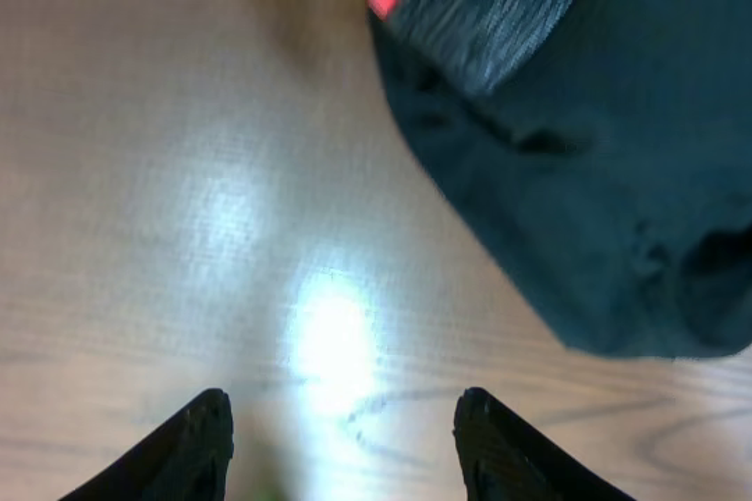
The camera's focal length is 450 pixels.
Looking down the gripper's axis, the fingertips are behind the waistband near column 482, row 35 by 5.3 cm.
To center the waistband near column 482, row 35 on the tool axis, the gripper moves 3.5 cm right and 7.1 cm up.
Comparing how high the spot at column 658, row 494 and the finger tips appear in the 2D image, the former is lower.
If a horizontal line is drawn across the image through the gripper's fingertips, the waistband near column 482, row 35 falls above it.
